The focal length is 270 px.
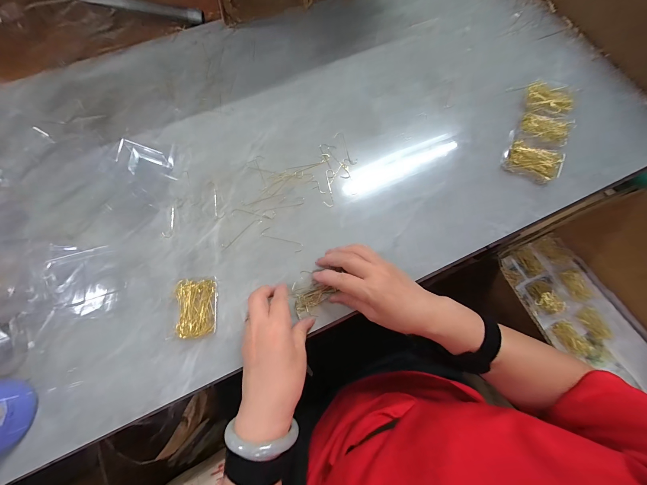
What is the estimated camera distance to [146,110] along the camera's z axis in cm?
45.2

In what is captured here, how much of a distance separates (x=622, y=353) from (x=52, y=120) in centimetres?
118.2

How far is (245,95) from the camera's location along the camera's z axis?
1.550 feet

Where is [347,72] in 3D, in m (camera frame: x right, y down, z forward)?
(0.043, -0.307, 0.495)

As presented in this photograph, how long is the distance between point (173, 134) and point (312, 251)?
299mm

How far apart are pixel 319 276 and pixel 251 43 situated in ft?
1.568

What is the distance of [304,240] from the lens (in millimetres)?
385

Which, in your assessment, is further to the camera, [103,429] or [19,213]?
[19,213]

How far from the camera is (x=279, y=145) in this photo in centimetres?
44.0

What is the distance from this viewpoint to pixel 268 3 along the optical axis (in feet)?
1.819

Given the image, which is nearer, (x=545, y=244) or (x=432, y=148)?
(x=432, y=148)

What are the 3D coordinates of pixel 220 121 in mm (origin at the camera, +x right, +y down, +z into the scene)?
(-171, -200, 452)

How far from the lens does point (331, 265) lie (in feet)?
1.087

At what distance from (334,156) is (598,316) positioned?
2.317ft

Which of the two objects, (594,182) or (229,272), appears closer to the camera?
(229,272)

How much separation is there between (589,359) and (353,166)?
0.675m

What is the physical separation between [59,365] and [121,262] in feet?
0.452

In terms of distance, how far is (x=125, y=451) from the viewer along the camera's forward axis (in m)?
0.531

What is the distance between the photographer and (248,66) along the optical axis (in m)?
0.495

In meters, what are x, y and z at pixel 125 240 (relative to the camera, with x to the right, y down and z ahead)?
(-0.281, -0.003, 0.389)

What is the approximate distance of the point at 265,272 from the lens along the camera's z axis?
371 mm

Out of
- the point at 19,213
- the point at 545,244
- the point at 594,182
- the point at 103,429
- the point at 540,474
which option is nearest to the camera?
the point at 540,474

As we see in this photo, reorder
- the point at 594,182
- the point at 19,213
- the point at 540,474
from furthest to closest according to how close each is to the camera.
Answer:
the point at 594,182, the point at 19,213, the point at 540,474
